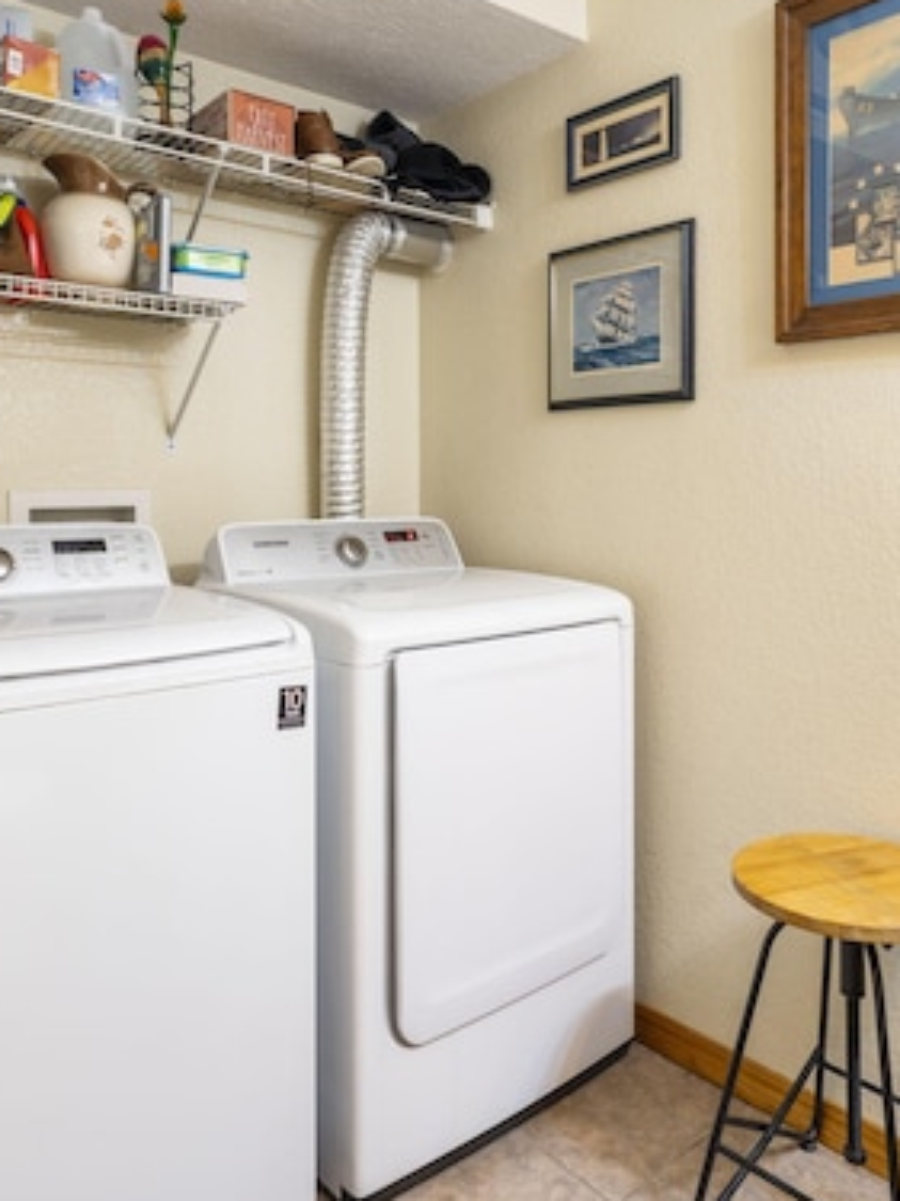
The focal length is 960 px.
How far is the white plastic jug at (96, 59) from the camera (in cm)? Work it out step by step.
Endpoints: (92, 7), (104, 113)
Physical size ≈ 21.5 cm
Size in pixels = √((104 - 92)² + (113 - 7)²) = 107 px
Distance = focal length · physical size / size in pixels = 960 · 21.5 / 107 = 192.9 cm
